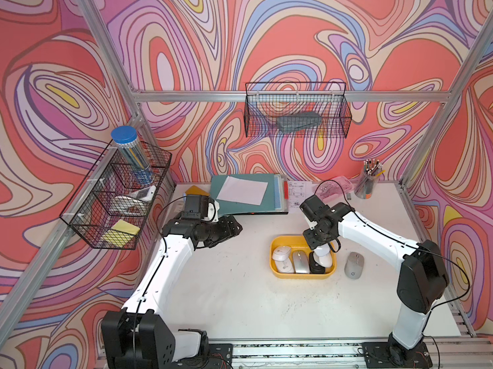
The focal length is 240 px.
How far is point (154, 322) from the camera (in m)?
0.397
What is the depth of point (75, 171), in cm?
67.0
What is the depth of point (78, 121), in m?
0.682
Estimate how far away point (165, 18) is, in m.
0.748
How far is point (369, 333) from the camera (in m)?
0.806
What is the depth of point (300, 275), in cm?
91.2
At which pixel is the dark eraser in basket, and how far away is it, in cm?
(287, 123), 90.4 cm
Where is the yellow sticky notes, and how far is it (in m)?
(122, 232), 0.640 m
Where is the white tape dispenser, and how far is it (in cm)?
(134, 202), 71.8 cm
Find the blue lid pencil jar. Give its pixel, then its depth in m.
(129, 145), 0.724 m
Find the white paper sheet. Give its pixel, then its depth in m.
(237, 190), 1.166 m
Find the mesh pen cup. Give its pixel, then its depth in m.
(364, 188), 1.140 m
